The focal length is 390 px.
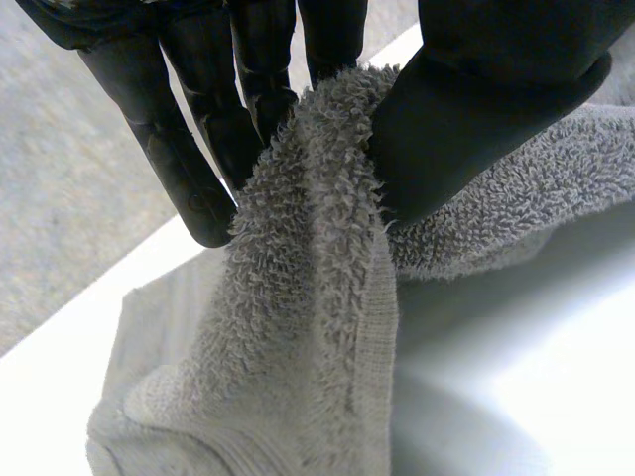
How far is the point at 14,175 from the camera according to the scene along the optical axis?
513 millimetres

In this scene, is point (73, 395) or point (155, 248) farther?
point (155, 248)

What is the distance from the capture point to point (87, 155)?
22.00 inches

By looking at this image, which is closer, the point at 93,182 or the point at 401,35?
the point at 93,182

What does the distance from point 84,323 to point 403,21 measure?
87.1cm

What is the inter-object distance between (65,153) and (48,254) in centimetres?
14.5

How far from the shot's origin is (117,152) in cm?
58.0

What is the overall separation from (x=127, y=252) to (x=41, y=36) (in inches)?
12.27

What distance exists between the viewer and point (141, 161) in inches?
23.66

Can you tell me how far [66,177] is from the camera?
0.547 metres

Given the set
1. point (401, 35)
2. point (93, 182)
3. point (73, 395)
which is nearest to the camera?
point (73, 395)

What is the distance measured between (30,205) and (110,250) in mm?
118

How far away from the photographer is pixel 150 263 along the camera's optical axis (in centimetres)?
55.0

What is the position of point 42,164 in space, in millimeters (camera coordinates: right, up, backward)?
(-378, 106, -528)

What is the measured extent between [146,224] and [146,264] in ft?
0.305

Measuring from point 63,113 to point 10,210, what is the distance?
0.150 meters

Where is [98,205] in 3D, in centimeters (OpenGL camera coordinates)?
(-32.7, 5.3, -57.6)

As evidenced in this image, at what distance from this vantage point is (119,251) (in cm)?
59.9

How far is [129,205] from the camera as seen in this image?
600 mm

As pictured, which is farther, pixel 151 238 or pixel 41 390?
pixel 151 238

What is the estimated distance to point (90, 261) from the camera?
22.78 inches

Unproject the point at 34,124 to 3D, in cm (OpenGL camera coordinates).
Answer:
(-38.1, 15.7, -51.7)

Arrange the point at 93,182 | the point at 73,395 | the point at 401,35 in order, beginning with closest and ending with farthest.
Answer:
1. the point at 73,395
2. the point at 93,182
3. the point at 401,35
